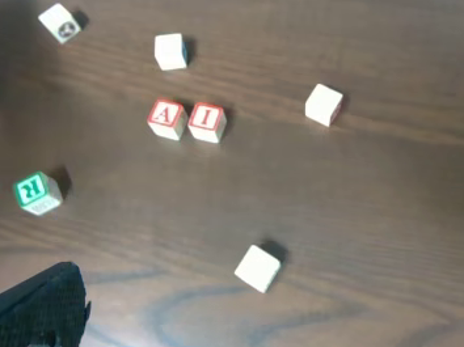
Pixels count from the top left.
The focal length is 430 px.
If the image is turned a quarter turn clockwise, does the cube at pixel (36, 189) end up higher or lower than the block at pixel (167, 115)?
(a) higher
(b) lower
(a)

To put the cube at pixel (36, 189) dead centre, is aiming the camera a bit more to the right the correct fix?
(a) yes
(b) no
(b)

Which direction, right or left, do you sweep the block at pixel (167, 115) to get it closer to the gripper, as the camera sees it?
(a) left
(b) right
(b)

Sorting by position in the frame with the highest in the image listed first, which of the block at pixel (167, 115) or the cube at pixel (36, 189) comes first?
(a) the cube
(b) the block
(b)

